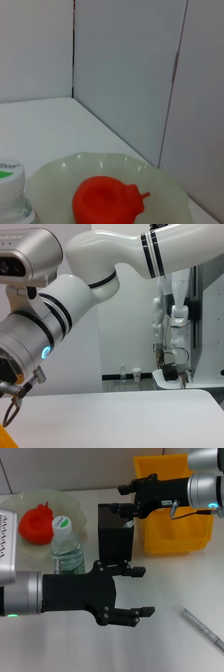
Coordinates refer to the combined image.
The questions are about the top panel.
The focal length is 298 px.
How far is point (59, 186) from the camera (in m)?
0.430
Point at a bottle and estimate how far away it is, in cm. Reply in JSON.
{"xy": [1, 198], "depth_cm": 20.2}
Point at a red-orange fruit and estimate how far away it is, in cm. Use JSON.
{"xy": [107, 204], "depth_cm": 37.0}
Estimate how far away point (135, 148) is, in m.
0.603
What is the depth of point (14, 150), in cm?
57.0
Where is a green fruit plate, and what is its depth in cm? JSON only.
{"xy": [164, 185], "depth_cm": 41.9}
